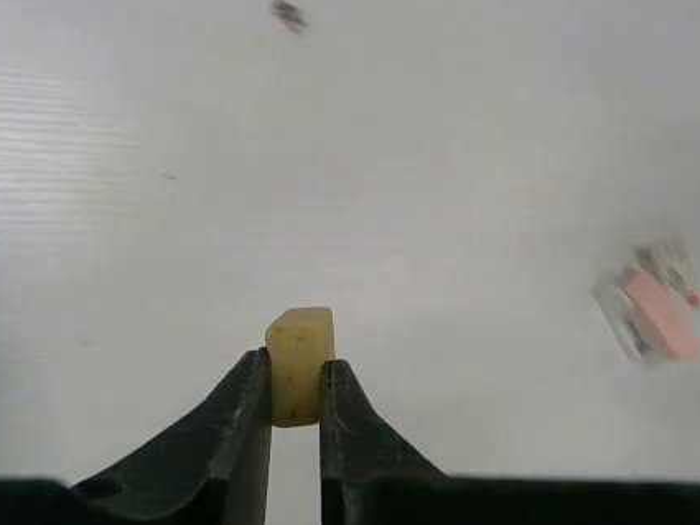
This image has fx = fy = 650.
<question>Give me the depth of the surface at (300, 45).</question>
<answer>37 centimetres</answer>
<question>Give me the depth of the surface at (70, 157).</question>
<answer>31 centimetres</answer>
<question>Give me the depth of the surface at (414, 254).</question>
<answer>39 centimetres</answer>
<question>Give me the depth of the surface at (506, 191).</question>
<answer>42 centimetres</answer>
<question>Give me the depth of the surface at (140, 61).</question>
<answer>33 centimetres</answer>
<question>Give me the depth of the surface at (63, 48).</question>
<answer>32 centimetres</answer>
